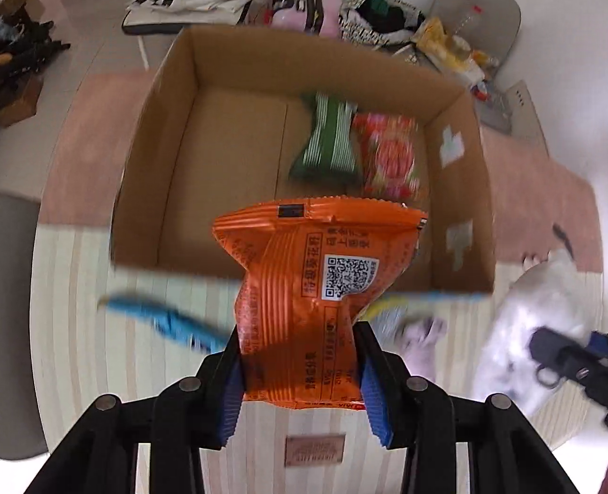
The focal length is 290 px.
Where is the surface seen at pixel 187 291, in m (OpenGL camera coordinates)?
(-0.128, -0.049, -0.300)

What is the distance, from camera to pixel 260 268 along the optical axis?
3.86 inches

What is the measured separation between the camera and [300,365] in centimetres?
9.4

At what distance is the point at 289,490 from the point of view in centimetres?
28.5

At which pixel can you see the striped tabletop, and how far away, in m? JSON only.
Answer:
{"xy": [76, 309], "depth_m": 0.267}

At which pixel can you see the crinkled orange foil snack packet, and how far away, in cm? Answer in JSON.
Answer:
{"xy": [313, 290], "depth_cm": 9.5}

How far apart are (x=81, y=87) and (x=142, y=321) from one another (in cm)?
36.3

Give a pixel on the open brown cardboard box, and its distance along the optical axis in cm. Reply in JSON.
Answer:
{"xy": [157, 158], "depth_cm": 25.1}

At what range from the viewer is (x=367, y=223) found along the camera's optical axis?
100 millimetres

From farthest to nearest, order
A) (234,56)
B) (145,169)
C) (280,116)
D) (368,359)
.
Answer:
(280,116) → (234,56) → (145,169) → (368,359)

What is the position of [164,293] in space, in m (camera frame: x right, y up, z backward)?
(-0.154, -0.051, -0.294)

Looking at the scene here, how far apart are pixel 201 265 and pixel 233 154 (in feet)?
0.436

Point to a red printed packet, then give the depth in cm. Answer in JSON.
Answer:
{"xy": [389, 158], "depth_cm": 32.0}

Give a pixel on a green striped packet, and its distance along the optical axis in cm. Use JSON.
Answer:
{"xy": [326, 143], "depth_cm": 30.4}

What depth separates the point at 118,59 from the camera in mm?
1045

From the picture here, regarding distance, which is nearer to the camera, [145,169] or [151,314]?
[145,169]

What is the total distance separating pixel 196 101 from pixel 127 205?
0.631 feet

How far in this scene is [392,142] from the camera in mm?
322

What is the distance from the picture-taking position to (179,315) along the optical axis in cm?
28.8

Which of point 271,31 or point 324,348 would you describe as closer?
point 324,348

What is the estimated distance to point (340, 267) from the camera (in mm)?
97
